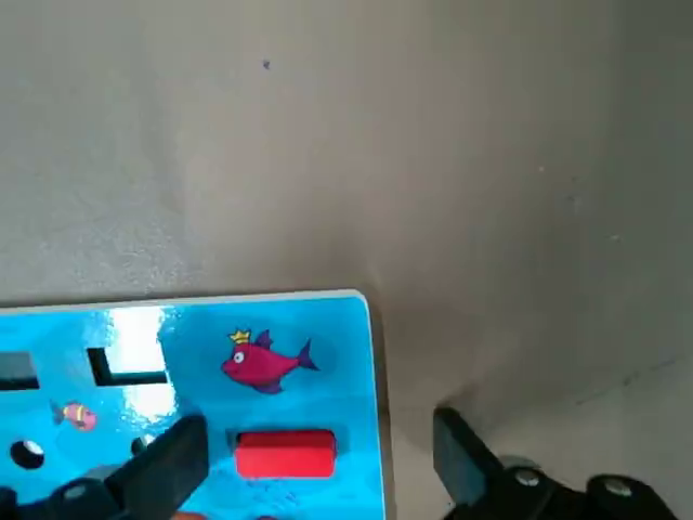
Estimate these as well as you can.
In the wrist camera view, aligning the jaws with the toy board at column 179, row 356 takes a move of 47 millimeters left and 25 millimeters up.
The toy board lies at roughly 138 millimeters from the camera.
